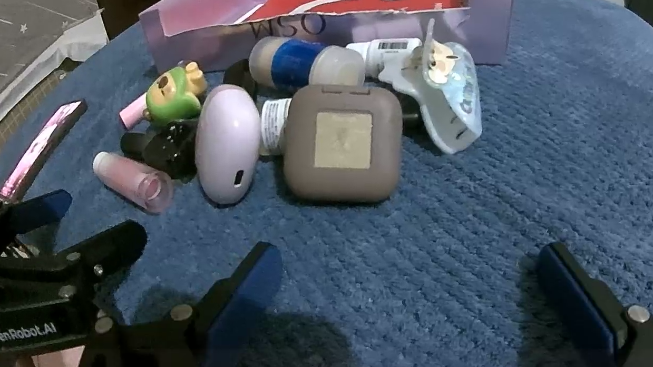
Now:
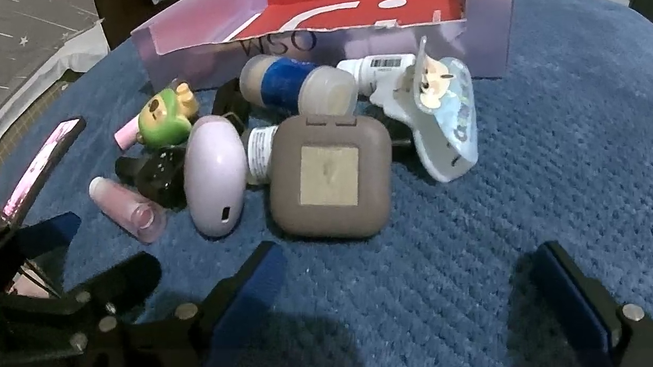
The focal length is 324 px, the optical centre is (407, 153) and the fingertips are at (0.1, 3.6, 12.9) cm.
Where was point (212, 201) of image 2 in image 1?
[225, 165]
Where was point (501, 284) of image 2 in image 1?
[506, 246]
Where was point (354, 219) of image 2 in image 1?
[366, 182]
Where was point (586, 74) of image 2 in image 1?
[581, 65]
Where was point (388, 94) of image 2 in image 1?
[396, 72]
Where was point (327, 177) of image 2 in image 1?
[341, 143]
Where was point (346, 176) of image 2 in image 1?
[359, 141]
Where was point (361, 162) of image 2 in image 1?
[374, 129]
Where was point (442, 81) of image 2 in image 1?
[448, 61]
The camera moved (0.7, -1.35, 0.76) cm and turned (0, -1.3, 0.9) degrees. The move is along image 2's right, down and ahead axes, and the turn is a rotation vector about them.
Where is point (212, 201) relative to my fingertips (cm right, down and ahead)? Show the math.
In image 1: (225, 165)
Lens distortion: too large to triangulate
Depth by eye ≈ 12.0 cm
Right of the camera ≈ -8.4 cm
Down from the camera ≈ 2.0 cm
Offset = (right, down, depth) - fingertips = (-8.4, 2.0, 12.0) - (0.1, 3.6, 12.9) = (-8.5, -1.6, -0.9) cm
Would the fingertips close on that exact spot? no
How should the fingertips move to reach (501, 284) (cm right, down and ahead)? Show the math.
In image 1: (506, 246)
Lens distortion: too large to triangulate
Depth by eye ≈ 11.2 cm
Right of the camera ≈ 3.5 cm
Down from the camera ≈ 4.9 cm
Offset = (right, down, depth) - fingertips = (3.5, 4.9, 11.2) - (0.1, 3.6, 12.9) = (3.4, 1.3, -1.7) cm
Would the fingertips close on that exact spot? maybe
